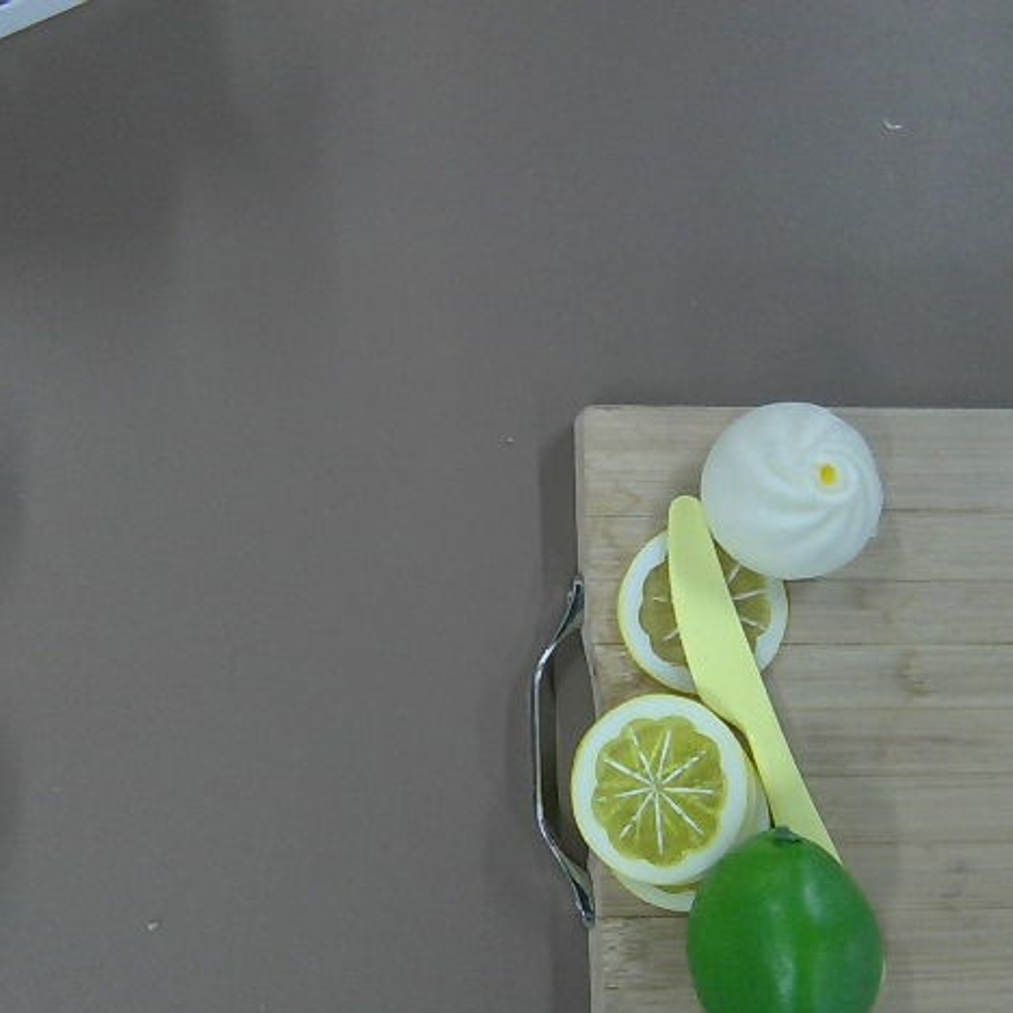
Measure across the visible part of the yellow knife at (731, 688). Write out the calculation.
Real span ≈ 2.1 cm
Endpoints: (702, 700), (760, 677)
Apparent span = √((760 - 702)² + (700 - 677)²) = 62 px
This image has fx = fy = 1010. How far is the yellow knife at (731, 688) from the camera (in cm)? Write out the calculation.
Depth = focal length × real span / apparent span = 1010 × 2.1 / 62 = 34.2 cm
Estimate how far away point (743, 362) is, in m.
0.375
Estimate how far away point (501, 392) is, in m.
0.367
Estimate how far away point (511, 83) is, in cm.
38.6
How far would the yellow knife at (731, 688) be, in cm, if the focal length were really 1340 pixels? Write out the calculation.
Depth = focal length × real span / apparent span = 1340 × 2.1 / 62 = 45.4 cm
